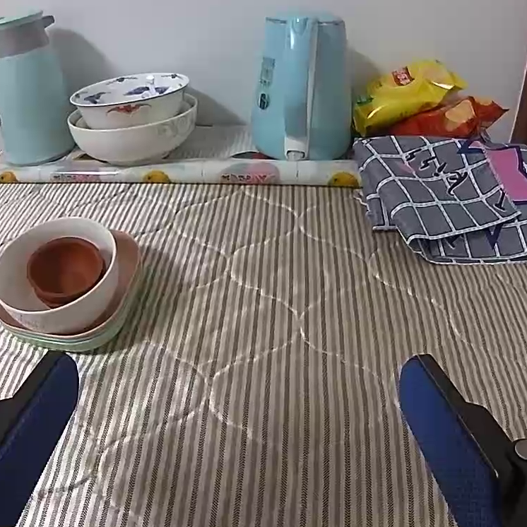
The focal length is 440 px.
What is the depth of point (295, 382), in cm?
35.0
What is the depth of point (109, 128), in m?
0.563
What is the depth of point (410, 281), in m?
0.432
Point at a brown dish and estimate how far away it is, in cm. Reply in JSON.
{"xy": [63, 268], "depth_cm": 37.9}
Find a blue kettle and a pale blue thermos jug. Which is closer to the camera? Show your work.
Blue kettle: pixel (299, 119), depth: about 51.4 cm
Pale blue thermos jug: pixel (28, 87), depth: about 57.8 cm
Depths: 51.4 < 57.8
Closer: blue kettle
